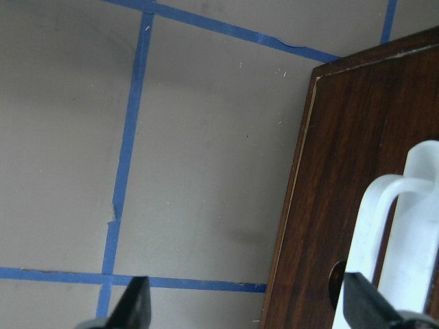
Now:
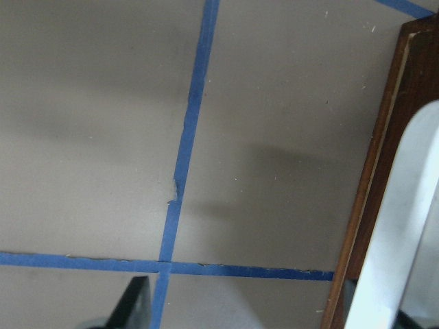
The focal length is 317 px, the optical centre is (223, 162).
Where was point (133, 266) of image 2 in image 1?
[79, 278]
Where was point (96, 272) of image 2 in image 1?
[46, 283]
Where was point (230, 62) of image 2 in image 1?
[157, 106]
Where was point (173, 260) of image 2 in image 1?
[114, 273]
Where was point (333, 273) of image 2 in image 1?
[265, 286]
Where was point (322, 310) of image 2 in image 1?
[258, 320]
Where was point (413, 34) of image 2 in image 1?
[319, 77]
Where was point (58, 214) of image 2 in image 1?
[14, 234]
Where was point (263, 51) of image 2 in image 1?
[186, 96]
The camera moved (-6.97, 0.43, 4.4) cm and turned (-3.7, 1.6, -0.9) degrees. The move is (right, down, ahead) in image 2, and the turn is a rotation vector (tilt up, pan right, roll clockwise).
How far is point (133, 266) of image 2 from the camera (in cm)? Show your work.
Same point in image 1: (79, 278)
Lens distortion: small
With the camera's turn undone = (79, 278) rotated by (3.7, -1.6, 0.9) degrees = (70, 254)
Parallax in x = 70 − 133 = -63 px
Pixels from centre = 70 − 223 = -153 px
Depth = (focal length × move right − pixels from centre × move ahead) ÷ parallax = (317 × (-6.97) − (-153) × 4.4) ÷ (-63) = (-2209.49 − (-673.2)) ÷ (-63) = -1536.29 ÷ (-63) = 24.4 cm
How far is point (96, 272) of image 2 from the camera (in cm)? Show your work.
Same point in image 1: (46, 283)
Lens distortion: small
With the camera's turn undone = (46, 283) rotated by (3.7, -1.6, 0.9) degrees = (37, 259)
Parallax in x = 37 − 96 = -59 px
Pixels from centre = 37 − 223 = -186 px
Depth = (focal length × move right − pixels from centre × move ahead) ÷ parallax = (317 × (-6.97) − (-186) × 4.4) ÷ (-59) = (-2209.49 − (-818.4)) ÷ (-59) = -1391.09 ÷ (-59) = 23.6 cm
